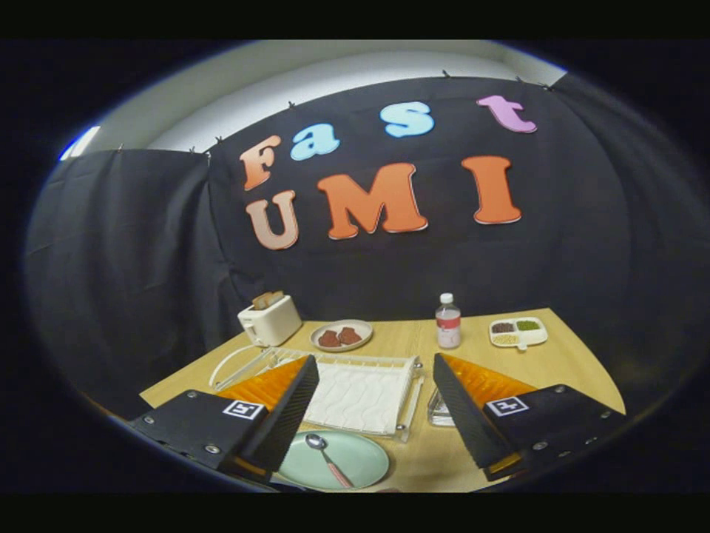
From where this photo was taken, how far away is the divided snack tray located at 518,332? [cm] Looks like 52.4 centimetres.
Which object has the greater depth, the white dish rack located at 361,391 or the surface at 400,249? I think the surface at 400,249.
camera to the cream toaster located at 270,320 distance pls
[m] I'd estimate 0.717 metres.
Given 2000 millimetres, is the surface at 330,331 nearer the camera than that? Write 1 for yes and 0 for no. 1
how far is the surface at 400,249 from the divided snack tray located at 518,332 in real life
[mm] roughly 468 millimetres
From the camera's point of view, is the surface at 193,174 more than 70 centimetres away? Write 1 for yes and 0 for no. 1
